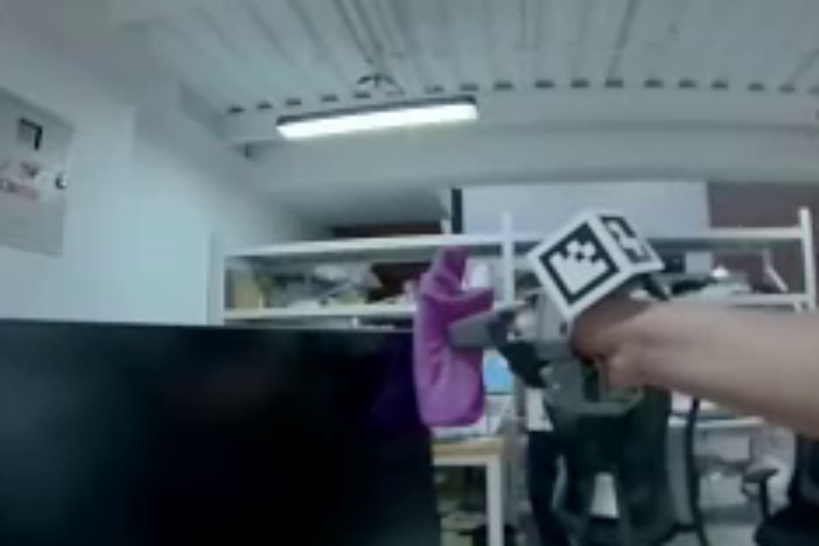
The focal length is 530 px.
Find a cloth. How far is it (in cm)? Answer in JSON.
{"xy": [449, 383], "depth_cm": 49.4}
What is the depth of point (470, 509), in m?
2.415
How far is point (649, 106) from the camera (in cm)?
309.7
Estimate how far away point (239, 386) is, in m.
0.330
